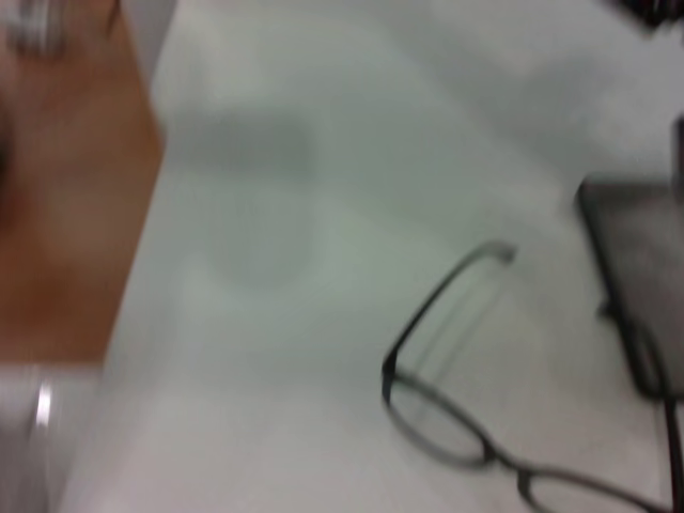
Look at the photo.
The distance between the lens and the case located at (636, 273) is 0.422 m.
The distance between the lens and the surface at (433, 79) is 0.515 m.
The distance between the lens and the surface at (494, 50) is 0.543 m.
